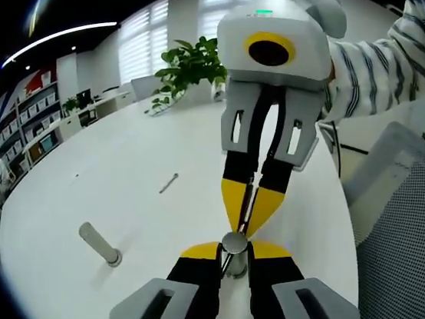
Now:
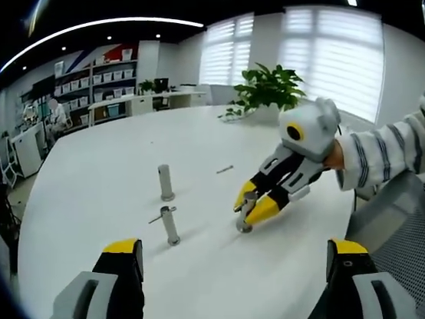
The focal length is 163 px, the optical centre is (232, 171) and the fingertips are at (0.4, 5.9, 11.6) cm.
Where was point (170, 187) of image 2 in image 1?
[109, 246]
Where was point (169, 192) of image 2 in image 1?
[111, 254]
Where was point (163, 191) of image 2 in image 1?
[103, 256]
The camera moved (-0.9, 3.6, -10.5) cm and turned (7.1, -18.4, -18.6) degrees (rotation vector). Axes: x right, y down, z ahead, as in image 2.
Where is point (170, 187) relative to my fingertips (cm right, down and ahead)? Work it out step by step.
Same point in image 1: (109, 246)
Lens distortion: too large to triangulate
Estimated depth ≈ 27.5 cm
Right of the camera ≈ -10.9 cm
Down from the camera ≈ 2.8 cm
From the fingertips = (right, down, depth) - fingertips = (-10.9, 2.8, 27.5) - (0.4, 5.9, 11.6) = (-11.3, -3.1, 15.9) cm
Between the fingers? no
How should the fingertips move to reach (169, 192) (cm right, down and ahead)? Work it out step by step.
Same point in image 1: (111, 254)
Lens distortion: too large to triangulate
Estimated depth ≈ 27.3 cm
Right of the camera ≈ -11.2 cm
Down from the camera ≈ 3.7 cm
From the fingertips = (right, down, depth) - fingertips = (-11.2, 3.7, 27.3) - (0.4, 5.9, 11.6) = (-11.6, -2.2, 15.7) cm
Between the fingers? no
